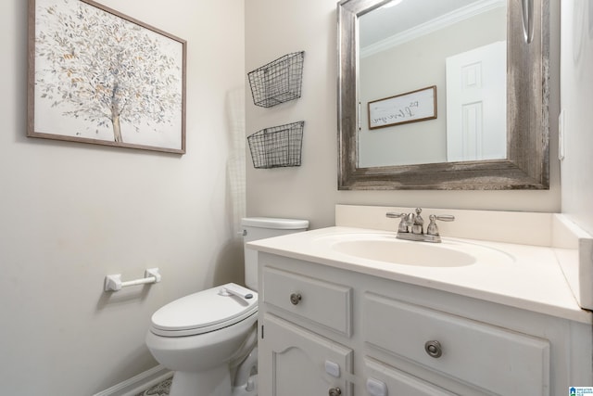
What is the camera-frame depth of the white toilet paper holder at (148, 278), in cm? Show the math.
Edge pixels: (104, 285), (161, 276)
True span across the line of sight ≈ 27.1 cm
Span in pixels = √((161 - 104)² + (285 - 276)²) = 58 px
Focal length ≈ 270 px
Depth = focal length · true span / span in pixels = 270 · 27.1 / 58 = 126.2 cm
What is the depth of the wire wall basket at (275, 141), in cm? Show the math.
Edge pixels: (247, 141), (302, 141)
True span across the line of sight ≈ 32.7 cm
Span in pixels = 302 - 247 = 55 px
Depth = focal length · true span / span in pixels = 270 · 32.7 / 55 = 160.5 cm
